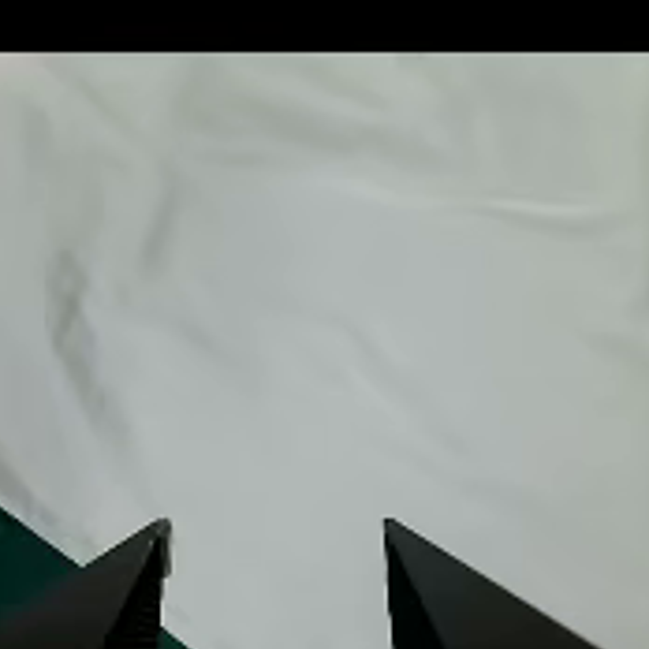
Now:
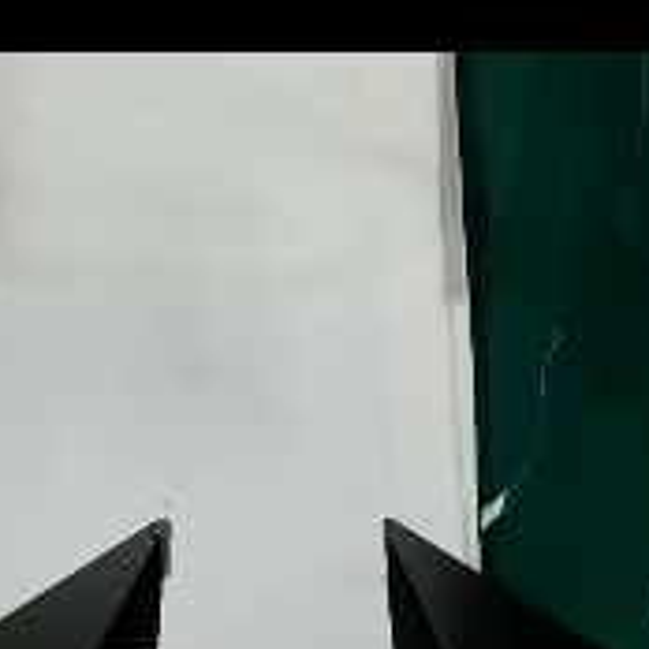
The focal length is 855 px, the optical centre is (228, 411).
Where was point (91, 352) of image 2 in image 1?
[445, 460]
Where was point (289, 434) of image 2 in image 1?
[597, 593]
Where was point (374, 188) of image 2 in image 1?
out of view
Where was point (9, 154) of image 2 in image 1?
[448, 282]
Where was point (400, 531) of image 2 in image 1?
on the gripper
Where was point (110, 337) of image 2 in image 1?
[468, 455]
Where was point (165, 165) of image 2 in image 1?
[587, 341]
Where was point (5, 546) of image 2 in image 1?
[282, 586]
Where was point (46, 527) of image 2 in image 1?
[329, 585]
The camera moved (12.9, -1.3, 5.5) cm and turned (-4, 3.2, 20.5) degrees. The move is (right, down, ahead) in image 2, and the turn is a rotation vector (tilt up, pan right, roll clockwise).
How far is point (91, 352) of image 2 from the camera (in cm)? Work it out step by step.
In image 1: (445, 460)
Lens distortion: small
With the camera's turn undone = (445, 460) rotated by (4, -3.2, -20.5) degrees = (389, 331)
Disparity in x = 389 - 91 = 298 px
Pixels from centre = 389 - 228 = 161 px
Depth = (focal length * move right - pixels from centre * move ahead) / disparity = (855 * 12.9 - 161 * 5.5) / 298 = (11029.5 - 885.5) / 298 = 10144 / 298 = 34.0 cm
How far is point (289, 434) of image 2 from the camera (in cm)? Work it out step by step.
In image 1: (597, 593)
Lens distortion: small
With the camera's turn undone = (597, 593) rotated by (4, -3.2, -20.5) degrees = (569, 402)
Disparity in x = 569 - 289 = 280 px
Pixels from centre = 569 - 228 = 341 px
Depth = (focal length * move right - pixels from centre * move ahead) / disparity = (855 * 12.9 - 341 * 5.5) / 280 = (11029.5 - 1875.5) / 280 = 9154 / 280 = 32.7 cm
